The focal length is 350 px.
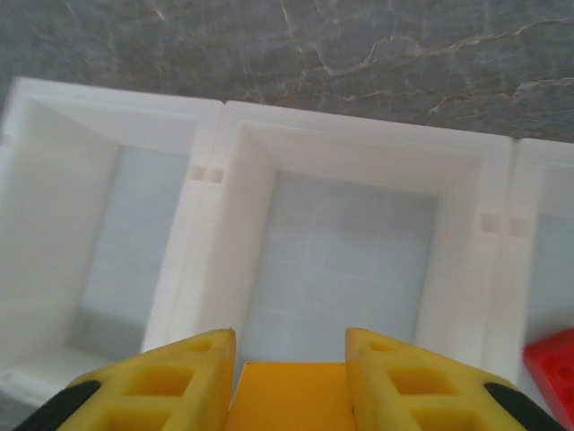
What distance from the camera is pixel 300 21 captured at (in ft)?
0.809

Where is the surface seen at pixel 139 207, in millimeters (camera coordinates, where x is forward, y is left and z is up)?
(244, 106, 3)

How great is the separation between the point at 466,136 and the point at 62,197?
22.3cm

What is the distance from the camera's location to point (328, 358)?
0.206 metres

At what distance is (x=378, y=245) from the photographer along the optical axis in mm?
210

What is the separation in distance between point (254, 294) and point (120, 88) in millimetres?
188

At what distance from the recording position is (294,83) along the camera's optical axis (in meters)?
0.240

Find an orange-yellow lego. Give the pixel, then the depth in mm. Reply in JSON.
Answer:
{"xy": [289, 396], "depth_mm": 92}

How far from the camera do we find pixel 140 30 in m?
0.272

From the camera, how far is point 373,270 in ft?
0.683

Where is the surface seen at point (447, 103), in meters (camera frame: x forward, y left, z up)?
(0.218, -0.098, 0.068)

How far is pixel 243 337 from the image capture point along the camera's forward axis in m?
0.216

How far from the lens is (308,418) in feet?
0.279

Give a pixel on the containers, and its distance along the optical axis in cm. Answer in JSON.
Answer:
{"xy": [212, 224], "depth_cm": 15.0}

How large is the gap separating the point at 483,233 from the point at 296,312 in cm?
12.0

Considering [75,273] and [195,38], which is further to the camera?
[195,38]

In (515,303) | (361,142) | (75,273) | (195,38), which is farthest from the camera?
(195,38)

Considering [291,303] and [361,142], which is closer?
[361,142]

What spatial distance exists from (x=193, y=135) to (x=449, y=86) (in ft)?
0.526
